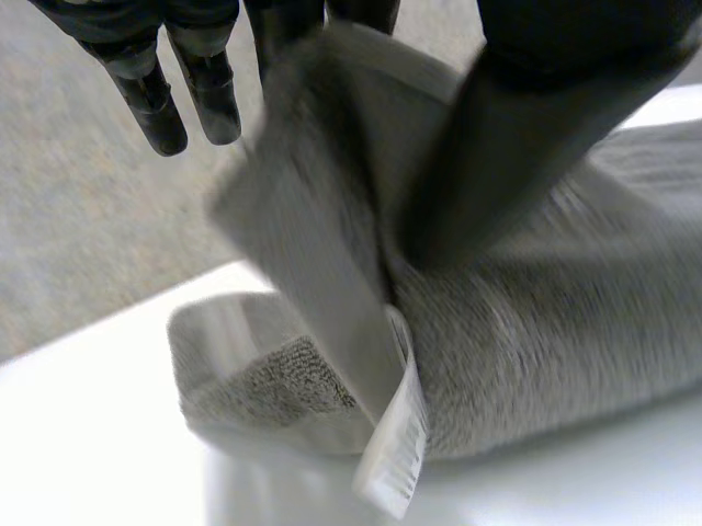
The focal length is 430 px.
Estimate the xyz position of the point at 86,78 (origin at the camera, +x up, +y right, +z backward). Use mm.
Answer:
(238, -335, -538)

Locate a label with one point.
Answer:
(394, 454)

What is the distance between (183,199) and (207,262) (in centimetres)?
9.8

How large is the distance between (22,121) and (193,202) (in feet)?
0.71

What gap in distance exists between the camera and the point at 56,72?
525mm

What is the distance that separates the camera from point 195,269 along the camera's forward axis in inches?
25.20

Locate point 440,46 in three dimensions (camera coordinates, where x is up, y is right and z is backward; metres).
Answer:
(0.370, 0.148, -0.718)

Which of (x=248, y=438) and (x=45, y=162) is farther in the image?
(x=45, y=162)

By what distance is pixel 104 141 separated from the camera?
1.840 ft

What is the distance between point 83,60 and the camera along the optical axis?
533 millimetres

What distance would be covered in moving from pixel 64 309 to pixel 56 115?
255mm

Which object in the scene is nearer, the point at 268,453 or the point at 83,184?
the point at 268,453

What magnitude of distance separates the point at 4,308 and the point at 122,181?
0.734 ft

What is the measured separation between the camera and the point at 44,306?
1.886 ft

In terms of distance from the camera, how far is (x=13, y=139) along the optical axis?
52.3cm

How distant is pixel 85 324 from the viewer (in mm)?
595

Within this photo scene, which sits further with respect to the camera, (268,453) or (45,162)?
(45,162)

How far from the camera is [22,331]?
571mm
